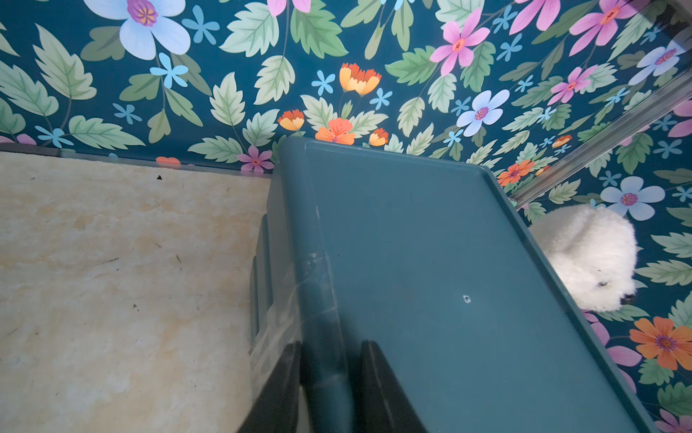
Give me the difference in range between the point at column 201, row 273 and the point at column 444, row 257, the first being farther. I'd say 14.0 cm.
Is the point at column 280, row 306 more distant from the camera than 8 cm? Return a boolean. True
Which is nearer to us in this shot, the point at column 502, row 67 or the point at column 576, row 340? Pretty sure it's the point at column 576, row 340.
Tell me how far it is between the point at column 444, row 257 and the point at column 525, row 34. ~37.7 cm
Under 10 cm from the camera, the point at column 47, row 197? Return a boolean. False
